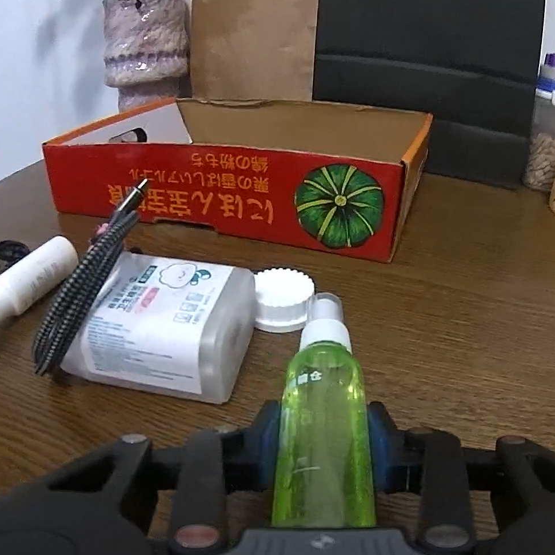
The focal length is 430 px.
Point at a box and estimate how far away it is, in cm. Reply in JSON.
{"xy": [315, 175], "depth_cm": 26.2}
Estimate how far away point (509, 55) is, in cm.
36.7
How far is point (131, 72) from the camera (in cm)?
48.8
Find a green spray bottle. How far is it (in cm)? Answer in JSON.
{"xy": [324, 477], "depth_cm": 10.1}
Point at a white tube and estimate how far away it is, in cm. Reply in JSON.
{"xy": [48, 266], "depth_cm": 23.4}
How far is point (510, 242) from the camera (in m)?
0.33
